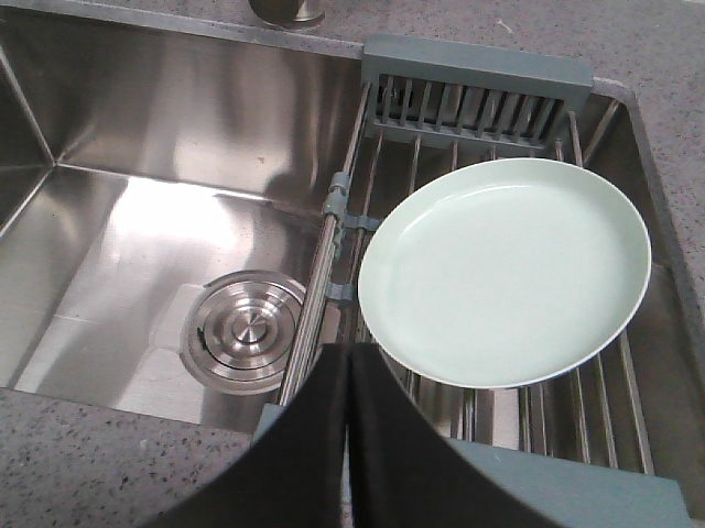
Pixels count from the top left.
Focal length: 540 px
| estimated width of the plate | 180 millimeters |
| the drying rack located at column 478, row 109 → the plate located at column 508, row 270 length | 188 millimeters |
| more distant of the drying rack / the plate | The drying rack |
